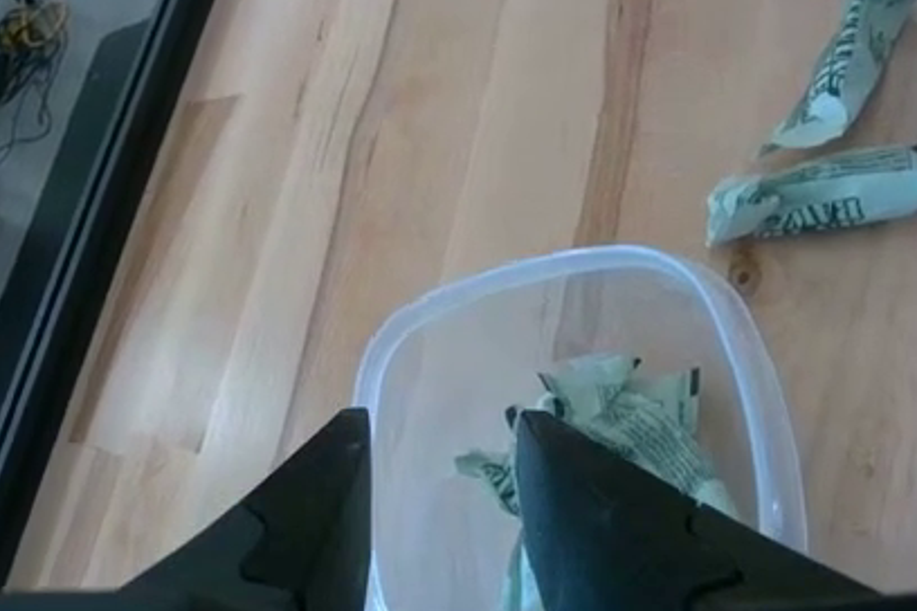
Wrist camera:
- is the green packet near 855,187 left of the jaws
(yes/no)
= No.
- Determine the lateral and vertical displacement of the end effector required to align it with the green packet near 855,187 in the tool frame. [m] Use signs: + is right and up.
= 0.099, 0.026
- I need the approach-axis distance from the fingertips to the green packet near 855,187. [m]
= 0.071
